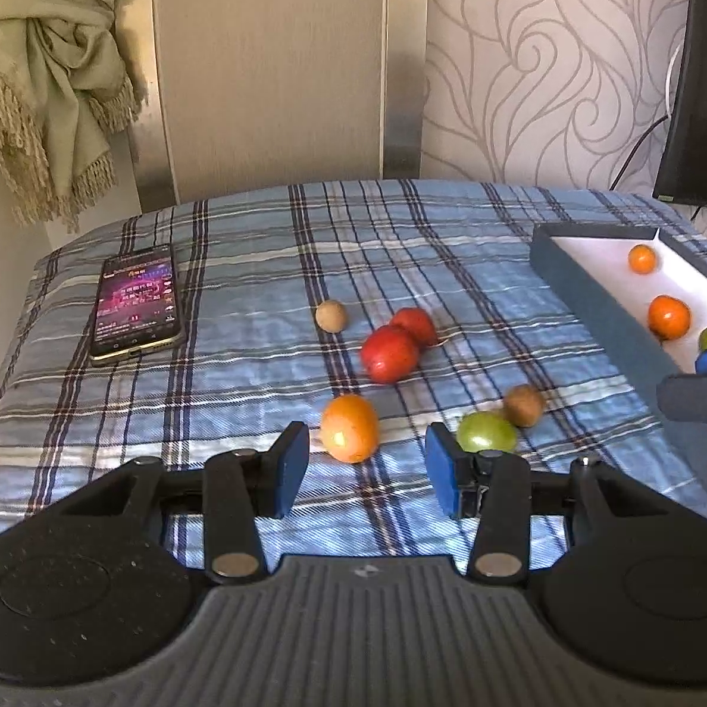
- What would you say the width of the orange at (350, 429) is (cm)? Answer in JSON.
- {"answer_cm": 3.0}
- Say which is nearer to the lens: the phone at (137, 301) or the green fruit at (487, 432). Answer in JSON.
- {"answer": "green fruit"}
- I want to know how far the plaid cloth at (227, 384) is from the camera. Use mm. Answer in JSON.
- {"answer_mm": 271}
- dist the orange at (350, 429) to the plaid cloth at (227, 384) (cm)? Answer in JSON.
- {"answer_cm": 9.7}
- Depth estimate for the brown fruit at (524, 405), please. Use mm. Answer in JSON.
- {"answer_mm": 239}
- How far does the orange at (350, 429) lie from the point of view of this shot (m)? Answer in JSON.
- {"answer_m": 0.218}
